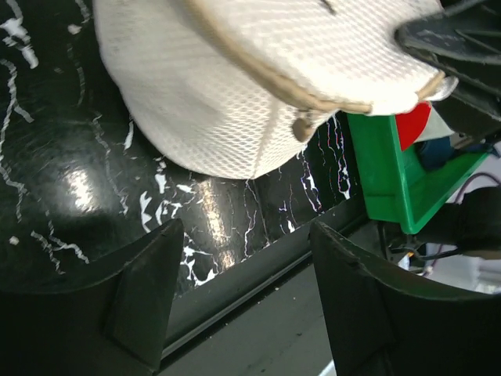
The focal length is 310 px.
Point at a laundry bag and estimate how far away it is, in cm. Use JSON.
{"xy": [228, 84], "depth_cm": 14.3}
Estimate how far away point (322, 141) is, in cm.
34.5
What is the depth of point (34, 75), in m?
0.176
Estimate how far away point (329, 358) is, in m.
0.338
